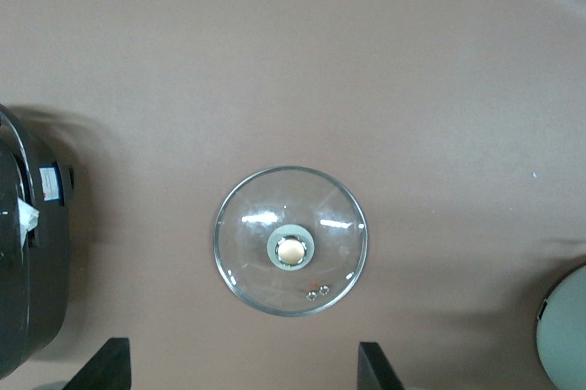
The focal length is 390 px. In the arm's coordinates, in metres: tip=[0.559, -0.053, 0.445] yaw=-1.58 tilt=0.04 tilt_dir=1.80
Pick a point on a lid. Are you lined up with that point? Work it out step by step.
Lid: pixel (291, 232)
Spot straight below the gripper: (273, 228)
Error right in the picture ≈ 0.027 m
Error up in the picture ≈ -0.002 m
Picture right, in the arm's axes = (cos(yaw), sin(yaw)) = (cos(-1.58), sin(-1.58)) = (-0.009, -1.000)
Picture up, in the arm's axes = (-sin(yaw), cos(yaw)) = (1.000, -0.009)
Move = error right · picture right + error up · picture up = 0.027 · (-0.009, -1.000) + (-0.002) · (1.000, -0.009) = (-0.002, -0.027) m
Target = tip + move = (0.559, -0.053) + (-0.002, -0.027) = (0.557, -0.080) m
Length of the move = √((-0.002)² + (-0.027)²) = 0.027 m
Lined up (within 0.02 m)? 0.027 ≥ 0.02, so no
